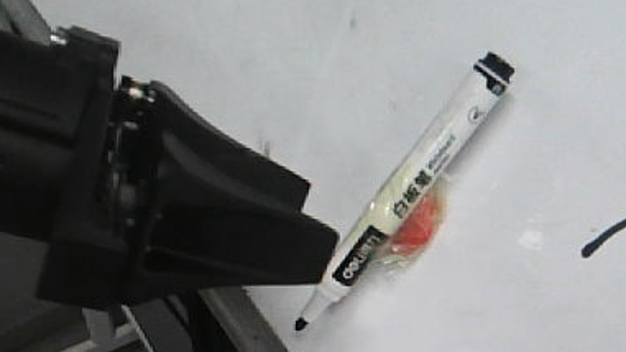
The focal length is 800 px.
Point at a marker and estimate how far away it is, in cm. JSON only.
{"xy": [480, 92], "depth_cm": 30.4}
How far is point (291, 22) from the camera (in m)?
0.406
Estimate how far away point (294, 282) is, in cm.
27.5
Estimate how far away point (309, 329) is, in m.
0.368
